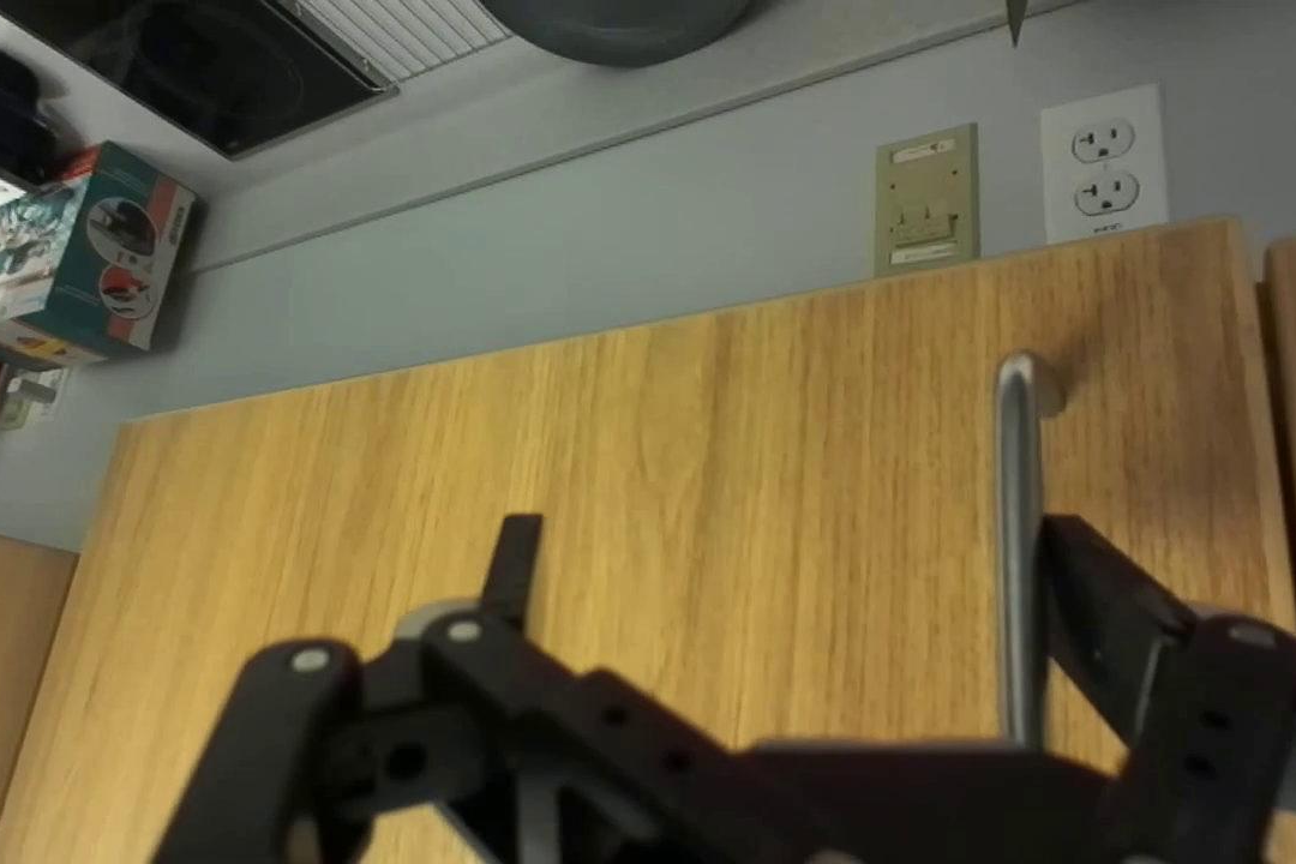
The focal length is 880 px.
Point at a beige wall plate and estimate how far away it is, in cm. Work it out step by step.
Location: (927, 198)
Edge pixels: (875, 201), (978, 199)
Span in the image = sqrt((978 - 875)^2 + (201 - 199)^2) = 103 px
True span: about 7.3 cm
Depth = focal length * true span / span in the image = 880 * 7.3 / 103 = 62.4 cm
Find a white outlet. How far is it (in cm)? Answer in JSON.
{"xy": [1104, 167], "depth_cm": 58.2}
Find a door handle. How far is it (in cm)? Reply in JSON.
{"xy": [1020, 564], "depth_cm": 15.9}
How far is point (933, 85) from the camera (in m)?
0.677
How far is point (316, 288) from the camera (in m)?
1.056
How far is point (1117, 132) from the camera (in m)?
0.584
